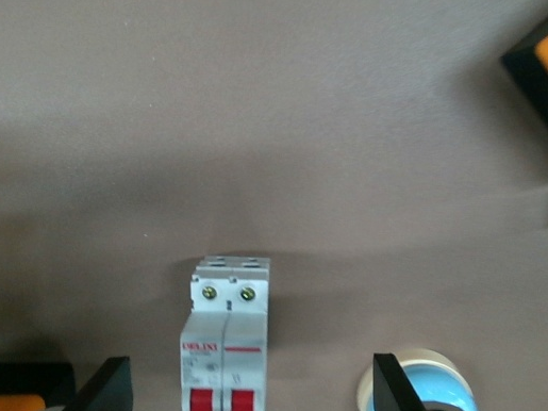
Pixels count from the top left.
From the gripper's fingertips, what is the position of the circuit breaker, in mm? Axes: x right, y down, z forward.
=> (-12, 0, 10)
Could you estimate how far the blue dome is from the gripper's fingertips in each direction? Please give signed x, y, z in mm, where the axes are x right, y down, z forward.
=> (94, 32, 52)
